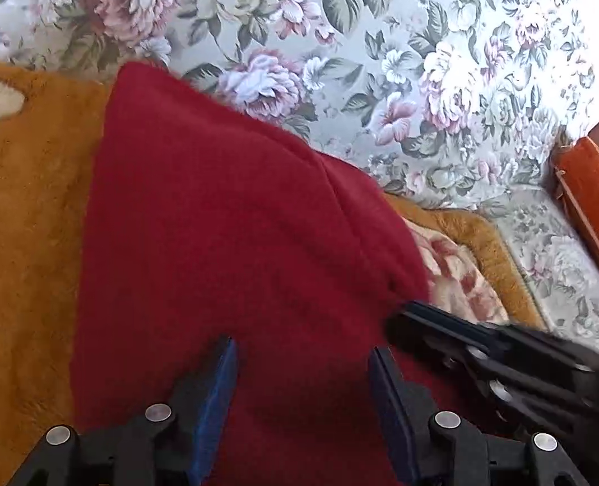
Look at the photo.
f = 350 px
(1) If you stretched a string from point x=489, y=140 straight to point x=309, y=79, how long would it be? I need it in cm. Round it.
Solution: 29 cm.
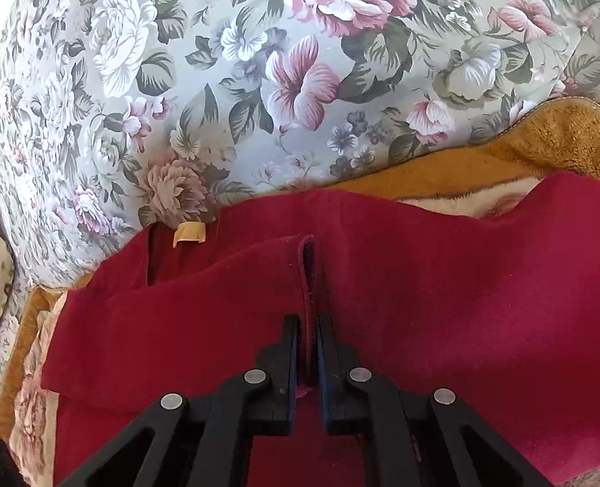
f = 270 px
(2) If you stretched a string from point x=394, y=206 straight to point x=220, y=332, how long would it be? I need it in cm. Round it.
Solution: 12 cm.
